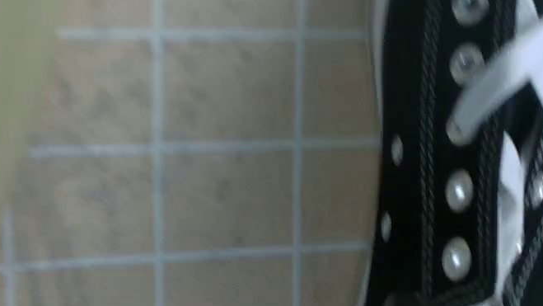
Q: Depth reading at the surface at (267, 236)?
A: Roughly 10.7 in from the viewpoint.
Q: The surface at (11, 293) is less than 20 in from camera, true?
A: Yep
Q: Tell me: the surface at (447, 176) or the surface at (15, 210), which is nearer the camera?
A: The surface at (447, 176) is in front.
